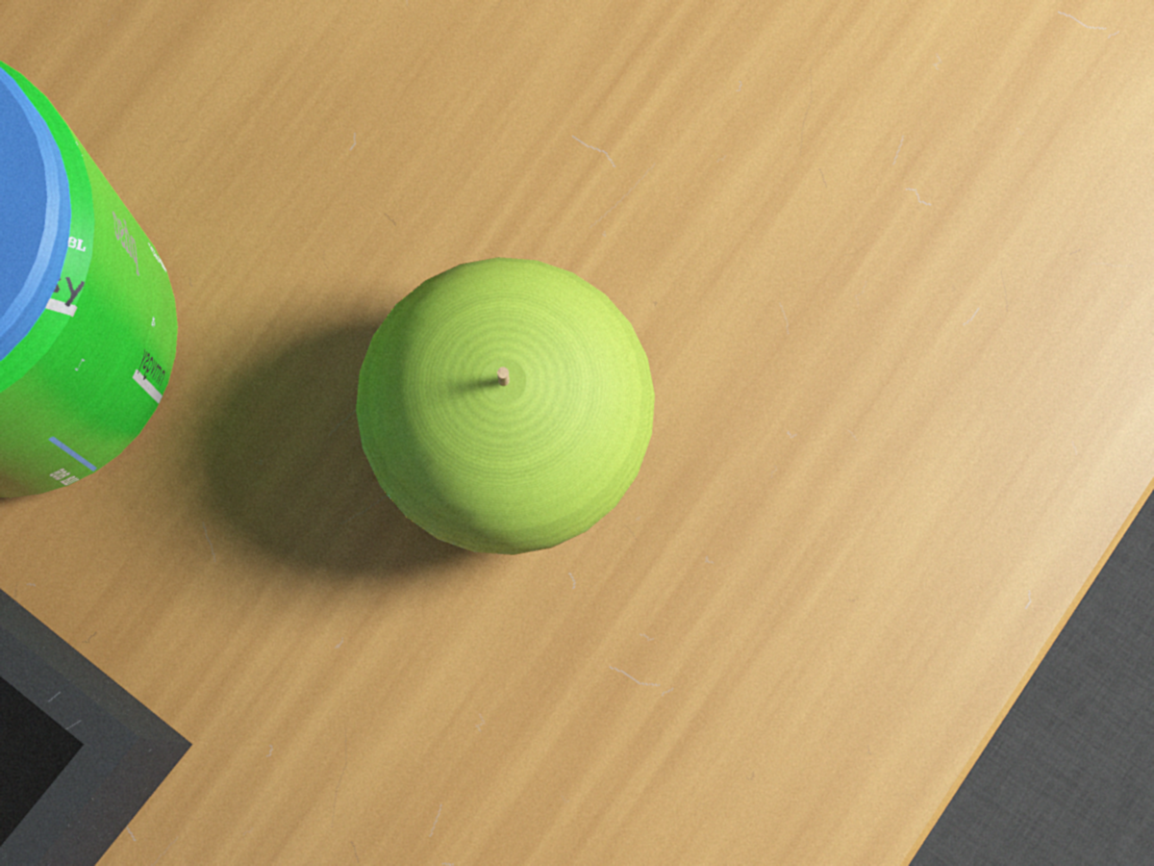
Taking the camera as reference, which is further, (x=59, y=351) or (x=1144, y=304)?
(x=1144, y=304)

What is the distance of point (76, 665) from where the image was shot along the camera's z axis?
519mm

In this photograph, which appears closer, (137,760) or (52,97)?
(137,760)

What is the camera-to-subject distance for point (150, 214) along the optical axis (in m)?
0.572

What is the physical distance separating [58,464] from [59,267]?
0.311 ft

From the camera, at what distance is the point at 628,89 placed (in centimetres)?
57.9

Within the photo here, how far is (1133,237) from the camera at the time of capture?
0.575 meters

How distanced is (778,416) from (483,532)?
0.095 m

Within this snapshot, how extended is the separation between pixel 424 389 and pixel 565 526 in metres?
0.048

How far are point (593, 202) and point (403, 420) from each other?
0.100m

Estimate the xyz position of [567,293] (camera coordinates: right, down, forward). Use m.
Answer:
(-0.002, -0.032, 0.513)

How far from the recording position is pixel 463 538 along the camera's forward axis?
20.40 inches

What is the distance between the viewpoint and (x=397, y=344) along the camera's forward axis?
510mm

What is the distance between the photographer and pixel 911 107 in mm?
580

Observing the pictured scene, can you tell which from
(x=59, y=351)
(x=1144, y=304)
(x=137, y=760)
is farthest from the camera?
(x=1144, y=304)

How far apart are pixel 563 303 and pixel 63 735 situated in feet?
0.549

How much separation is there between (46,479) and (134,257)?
0.226 feet

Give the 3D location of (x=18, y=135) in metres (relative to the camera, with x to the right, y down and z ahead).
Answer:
(-0.111, -0.059, 0.438)

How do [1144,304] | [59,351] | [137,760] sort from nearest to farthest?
[59,351] < [137,760] < [1144,304]

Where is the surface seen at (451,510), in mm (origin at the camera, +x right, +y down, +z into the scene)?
(-29, 18, 509)

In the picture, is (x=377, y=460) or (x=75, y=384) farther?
(x=377, y=460)

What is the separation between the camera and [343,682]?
0.554 m

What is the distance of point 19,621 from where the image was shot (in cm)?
51.7
